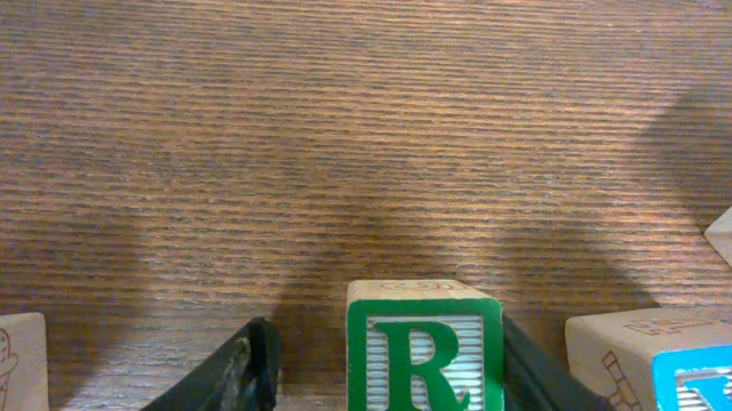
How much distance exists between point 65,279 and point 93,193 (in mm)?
25

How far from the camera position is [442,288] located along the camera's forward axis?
0.086 metres

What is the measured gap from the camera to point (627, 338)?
83 millimetres

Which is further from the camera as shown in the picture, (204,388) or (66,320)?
(66,320)

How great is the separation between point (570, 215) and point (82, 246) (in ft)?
0.465

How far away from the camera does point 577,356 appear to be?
3.87 inches

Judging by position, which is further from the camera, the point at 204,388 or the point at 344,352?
the point at 344,352

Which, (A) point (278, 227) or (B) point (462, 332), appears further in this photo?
(A) point (278, 227)

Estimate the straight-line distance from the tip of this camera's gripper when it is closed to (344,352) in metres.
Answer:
0.012

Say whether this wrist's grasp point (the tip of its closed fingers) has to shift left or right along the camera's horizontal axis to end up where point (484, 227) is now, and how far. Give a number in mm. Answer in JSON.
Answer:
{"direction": "right", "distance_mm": 36}

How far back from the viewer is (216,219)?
106 millimetres

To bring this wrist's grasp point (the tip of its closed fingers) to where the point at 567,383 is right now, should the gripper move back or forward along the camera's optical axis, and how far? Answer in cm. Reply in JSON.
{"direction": "back", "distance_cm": 3.4}

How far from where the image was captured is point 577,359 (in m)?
0.098

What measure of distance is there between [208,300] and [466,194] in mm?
80

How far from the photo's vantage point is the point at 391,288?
3.50 inches

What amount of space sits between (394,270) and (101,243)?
0.084 m

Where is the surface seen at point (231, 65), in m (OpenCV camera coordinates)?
(-0.040, -0.042, 0.110)

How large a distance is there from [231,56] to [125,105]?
1.34 inches

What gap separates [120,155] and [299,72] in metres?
0.057

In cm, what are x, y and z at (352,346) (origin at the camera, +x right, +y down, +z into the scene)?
(-0.3, 2.7, 7.2)

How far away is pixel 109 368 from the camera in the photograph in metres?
0.102

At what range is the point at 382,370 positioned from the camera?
0.234ft

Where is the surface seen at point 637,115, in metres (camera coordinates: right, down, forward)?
(0.084, -0.028, 0.113)

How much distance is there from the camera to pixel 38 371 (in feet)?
0.324

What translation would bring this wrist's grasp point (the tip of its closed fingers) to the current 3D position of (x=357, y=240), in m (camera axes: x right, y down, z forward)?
(-0.002, -0.024, 0.012)
